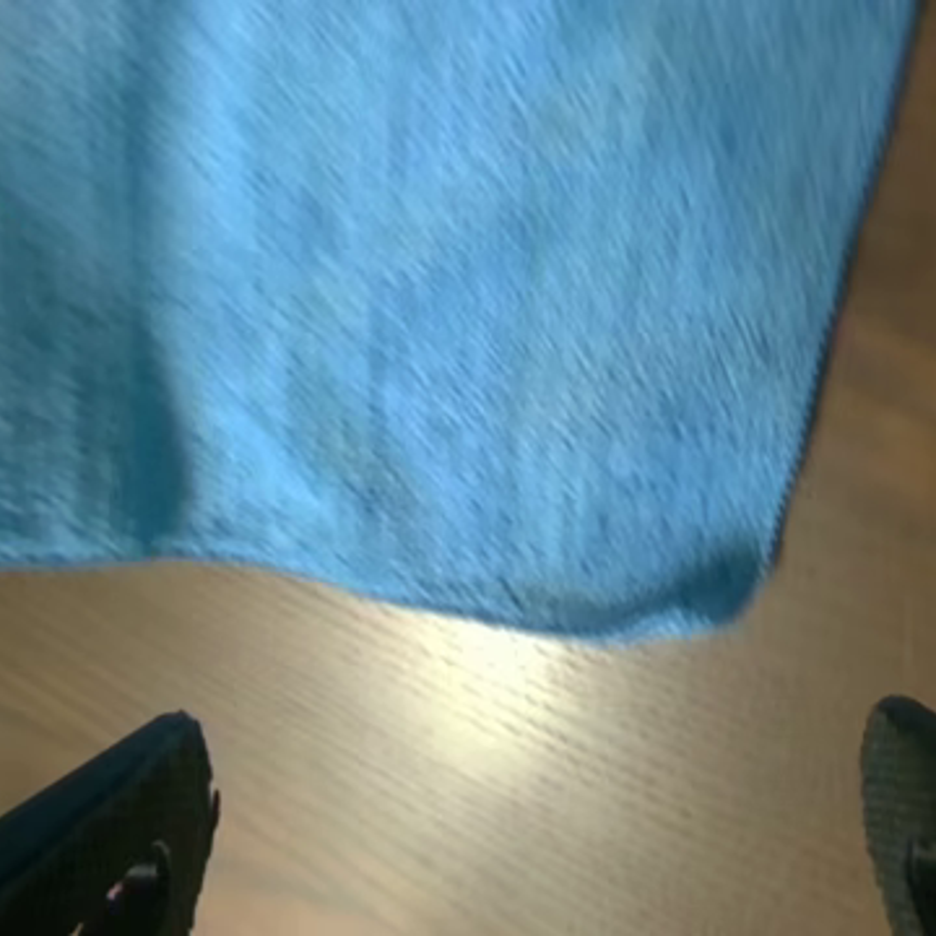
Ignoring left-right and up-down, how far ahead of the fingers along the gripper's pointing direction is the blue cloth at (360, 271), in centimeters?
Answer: 13.2 centimeters
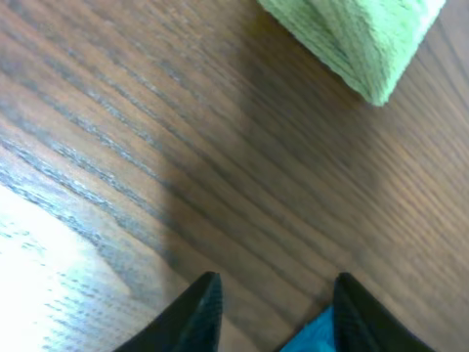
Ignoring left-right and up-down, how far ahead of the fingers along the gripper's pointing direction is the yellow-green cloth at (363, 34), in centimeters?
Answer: 8.1 centimeters
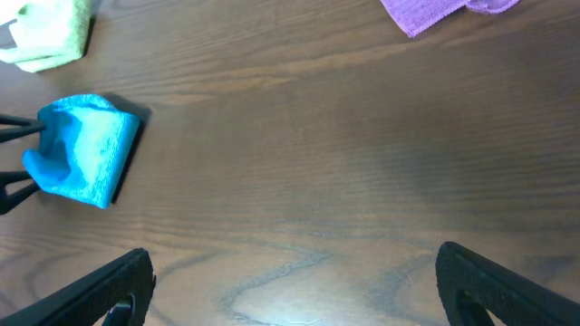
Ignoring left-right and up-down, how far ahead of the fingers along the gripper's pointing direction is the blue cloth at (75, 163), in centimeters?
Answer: 26.6 centimeters
